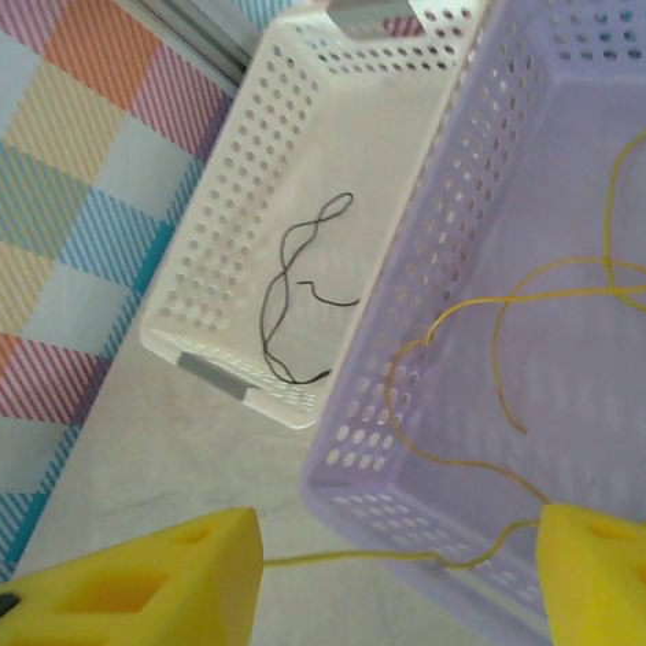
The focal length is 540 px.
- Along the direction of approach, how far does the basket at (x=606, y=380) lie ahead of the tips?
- 19.5 cm more.
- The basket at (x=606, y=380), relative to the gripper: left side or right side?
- Confirmed: right.
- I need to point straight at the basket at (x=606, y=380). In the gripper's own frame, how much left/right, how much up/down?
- Move the gripper 12.2 cm to the right and 8.8 cm down.
